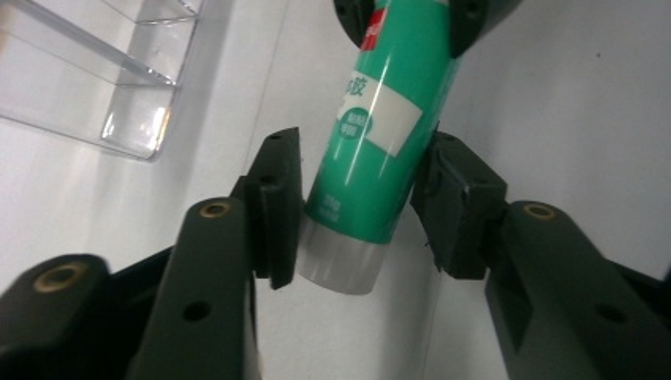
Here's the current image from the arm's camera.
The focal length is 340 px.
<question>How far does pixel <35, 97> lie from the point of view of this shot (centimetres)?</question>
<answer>25.3 cm.</answer>
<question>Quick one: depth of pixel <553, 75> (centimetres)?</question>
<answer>11.0 cm.</answer>
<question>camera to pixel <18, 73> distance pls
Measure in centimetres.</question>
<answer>27.0 cm.</answer>
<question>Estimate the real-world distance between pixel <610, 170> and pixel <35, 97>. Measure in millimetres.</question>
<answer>345 mm.</answer>
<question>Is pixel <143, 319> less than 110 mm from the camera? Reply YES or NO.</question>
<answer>YES.</answer>
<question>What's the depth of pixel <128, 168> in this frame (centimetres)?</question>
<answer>19.1 cm.</answer>
